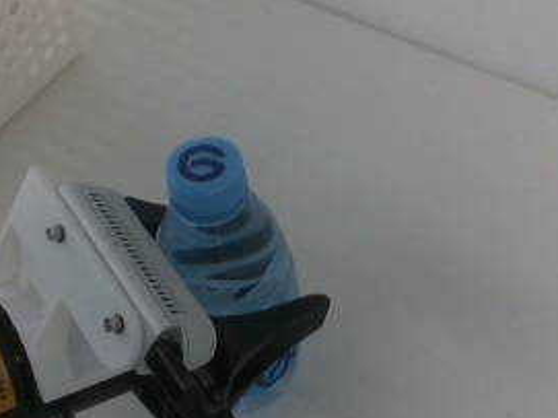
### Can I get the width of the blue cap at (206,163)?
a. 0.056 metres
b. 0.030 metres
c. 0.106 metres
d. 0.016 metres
b

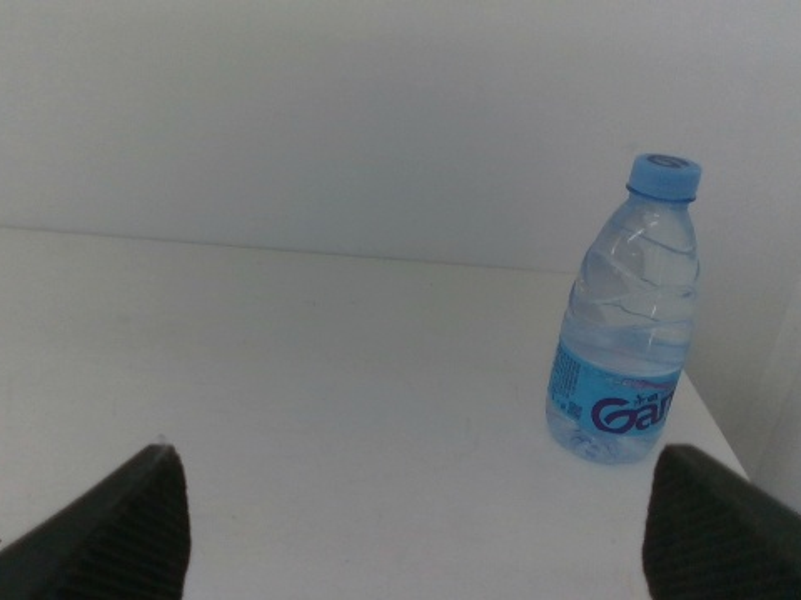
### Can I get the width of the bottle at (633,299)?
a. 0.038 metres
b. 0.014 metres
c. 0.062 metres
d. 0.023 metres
c

